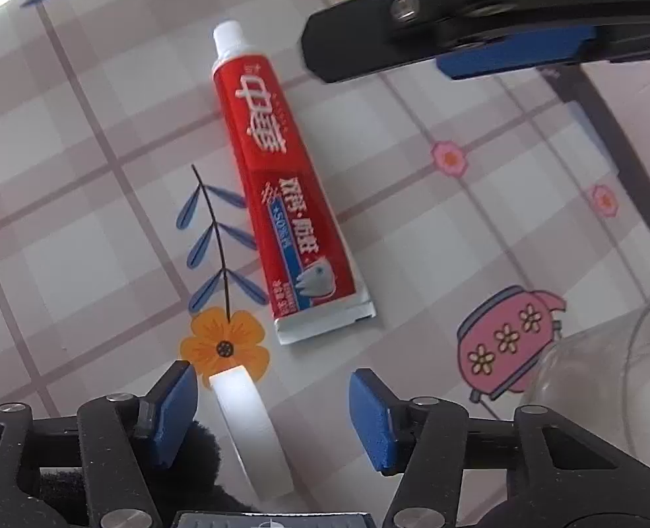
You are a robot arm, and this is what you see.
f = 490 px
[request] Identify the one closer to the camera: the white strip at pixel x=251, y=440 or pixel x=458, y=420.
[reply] Pixel x=458, y=420.
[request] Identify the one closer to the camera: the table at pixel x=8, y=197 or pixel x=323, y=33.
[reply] Pixel x=323, y=33.
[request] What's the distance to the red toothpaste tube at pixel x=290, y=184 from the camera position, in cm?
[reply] 20.2 cm.
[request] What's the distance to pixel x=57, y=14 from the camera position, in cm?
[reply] 21.4 cm.
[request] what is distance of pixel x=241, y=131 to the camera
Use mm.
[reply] 204 mm.
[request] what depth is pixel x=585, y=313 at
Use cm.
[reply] 23.1 cm.
